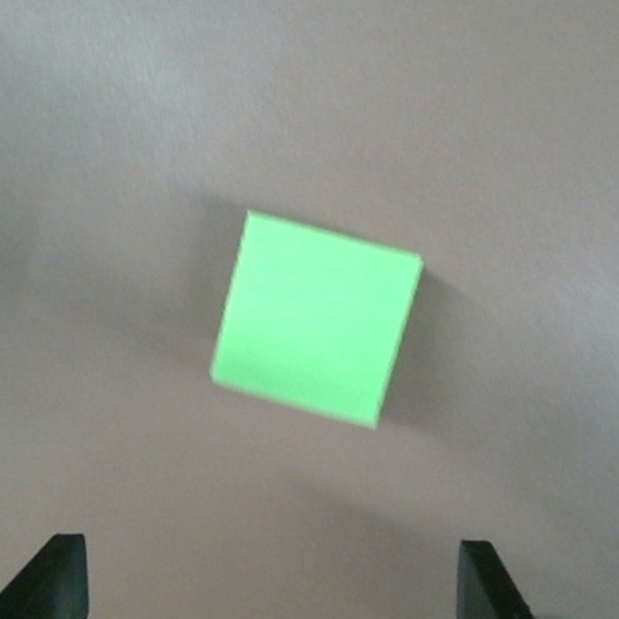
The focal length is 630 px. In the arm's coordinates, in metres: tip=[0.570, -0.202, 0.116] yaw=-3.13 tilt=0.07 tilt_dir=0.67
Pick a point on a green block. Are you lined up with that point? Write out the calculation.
Green block: at (316, 310)
Going straight down, the gripper lands at: (305, 434)
Error right in the picture ≈ 0.010 m
Error up in the picture ≈ 0.063 m
Picture right, in the arm's axes = (cos(yaw), sin(yaw)) = (cos(-3.13), sin(-3.13)) = (-1.000, -0.012)
Picture up, in the arm's axes = (-sin(yaw), cos(yaw)) = (0.012, -1.000)
Move = error right × picture right + error up × picture up = 0.010 × (-1.000, -0.012) + 0.063 × (0.012, -1.000) = (-0.009, -0.063) m
Target = tip + move = (0.570, -0.202) + (-0.009, -0.063) = (0.561, -0.265) m
Distance to move = √((-0.009)² + (-0.063)²) = 0.064 m
Lined up (within 0.02 m)? 0.064 ≥ 0.02, so no
